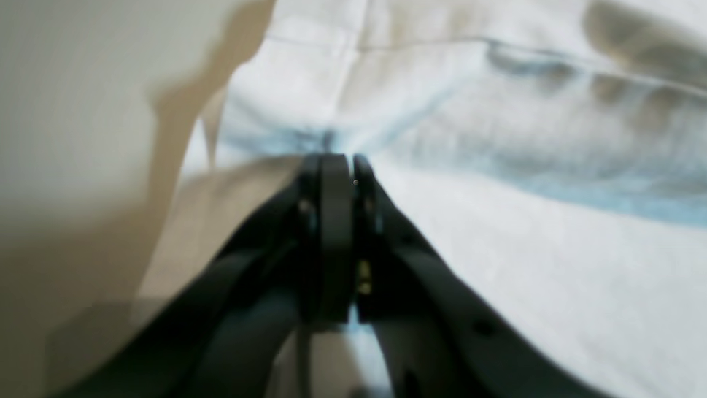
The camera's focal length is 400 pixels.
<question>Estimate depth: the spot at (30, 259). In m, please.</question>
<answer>0.133</answer>
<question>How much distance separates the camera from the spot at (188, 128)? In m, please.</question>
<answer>0.142</answer>
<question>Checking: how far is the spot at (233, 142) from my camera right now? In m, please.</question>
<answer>0.137</answer>
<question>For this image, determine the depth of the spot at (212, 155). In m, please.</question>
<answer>0.139</answer>
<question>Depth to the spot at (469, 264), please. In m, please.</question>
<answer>0.130</answer>
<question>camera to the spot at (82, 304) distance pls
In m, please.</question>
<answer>0.128</answer>
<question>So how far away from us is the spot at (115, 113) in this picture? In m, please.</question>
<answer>0.143</answer>
